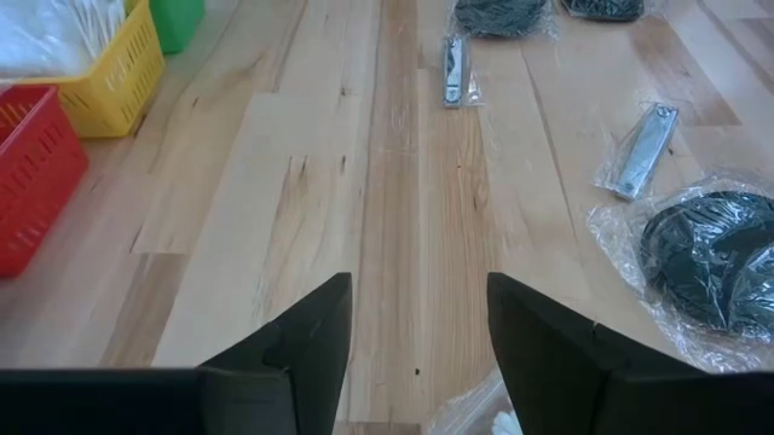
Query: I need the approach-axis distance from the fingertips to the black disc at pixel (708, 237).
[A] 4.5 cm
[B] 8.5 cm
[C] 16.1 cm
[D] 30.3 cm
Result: B
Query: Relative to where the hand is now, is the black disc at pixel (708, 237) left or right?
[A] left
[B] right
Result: B
